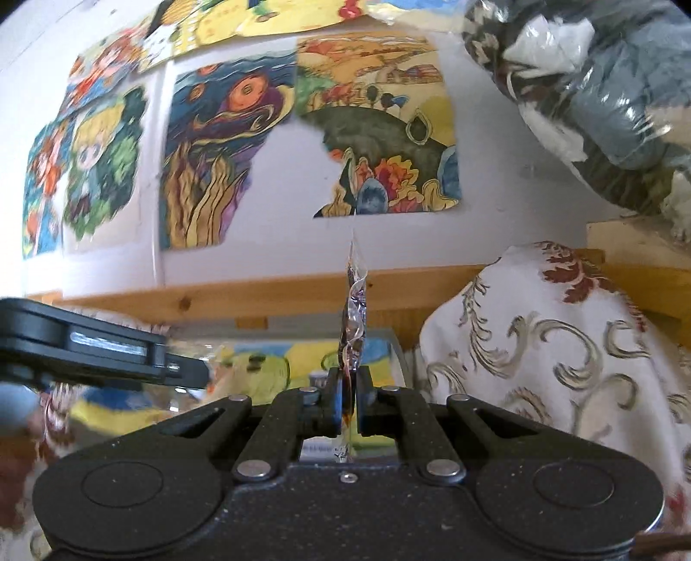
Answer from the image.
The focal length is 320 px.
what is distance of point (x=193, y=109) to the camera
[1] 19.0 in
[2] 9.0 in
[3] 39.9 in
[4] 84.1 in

1

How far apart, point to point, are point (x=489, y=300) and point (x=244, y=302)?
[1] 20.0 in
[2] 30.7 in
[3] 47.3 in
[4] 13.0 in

4

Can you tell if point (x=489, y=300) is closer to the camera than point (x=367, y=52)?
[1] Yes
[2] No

1

